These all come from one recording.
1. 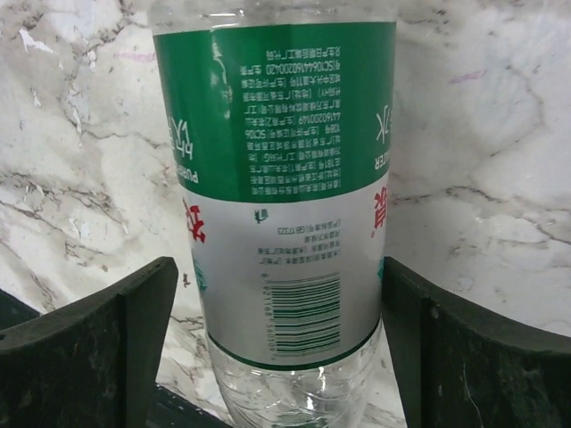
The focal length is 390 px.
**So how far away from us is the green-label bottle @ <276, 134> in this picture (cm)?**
8.3

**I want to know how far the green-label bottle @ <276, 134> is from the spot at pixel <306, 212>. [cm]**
2.0

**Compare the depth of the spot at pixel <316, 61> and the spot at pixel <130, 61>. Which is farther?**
spot at pixel <130, 61>

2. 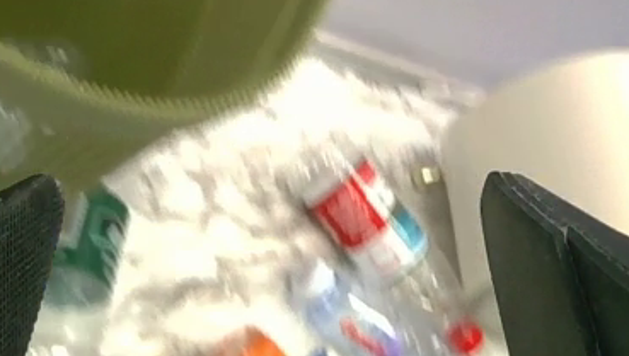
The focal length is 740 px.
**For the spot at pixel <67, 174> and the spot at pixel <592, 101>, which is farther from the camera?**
spot at pixel <592, 101>

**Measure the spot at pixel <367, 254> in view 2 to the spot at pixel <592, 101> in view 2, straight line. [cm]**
21.9

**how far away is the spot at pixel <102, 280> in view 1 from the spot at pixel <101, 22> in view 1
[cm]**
13.7

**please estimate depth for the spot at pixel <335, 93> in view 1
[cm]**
8.2

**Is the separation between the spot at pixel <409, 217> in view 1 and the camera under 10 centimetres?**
no

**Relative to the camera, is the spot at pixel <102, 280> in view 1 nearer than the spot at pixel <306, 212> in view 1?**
no

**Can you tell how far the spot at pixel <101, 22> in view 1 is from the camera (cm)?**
15.7

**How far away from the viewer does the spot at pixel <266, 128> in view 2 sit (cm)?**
64.2

